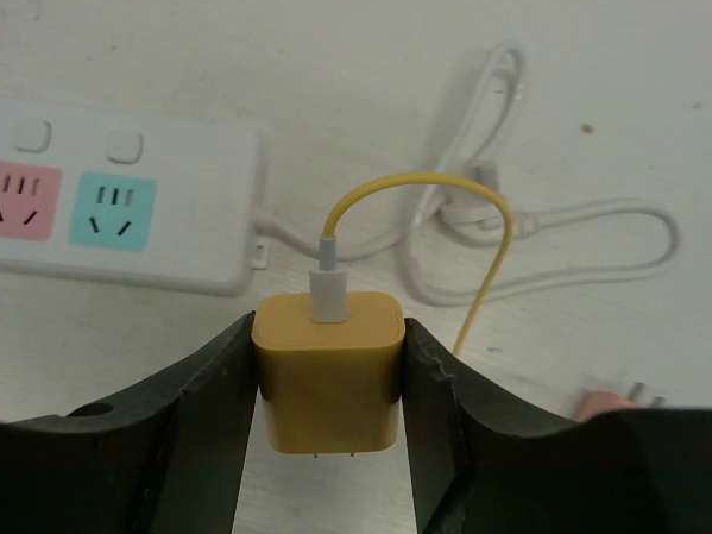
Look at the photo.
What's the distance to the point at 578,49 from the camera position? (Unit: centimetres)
Roughly 28.0 centimetres.
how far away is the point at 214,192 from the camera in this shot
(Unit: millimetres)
Maybe 214 millimetres.
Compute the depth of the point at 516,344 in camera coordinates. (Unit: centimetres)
Maybe 24.9 centimetres.
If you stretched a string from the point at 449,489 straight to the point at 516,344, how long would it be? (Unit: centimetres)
That's roughly 18.8 centimetres.
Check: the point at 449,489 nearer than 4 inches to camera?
yes
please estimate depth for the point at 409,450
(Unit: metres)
Estimated at 0.122 metres.
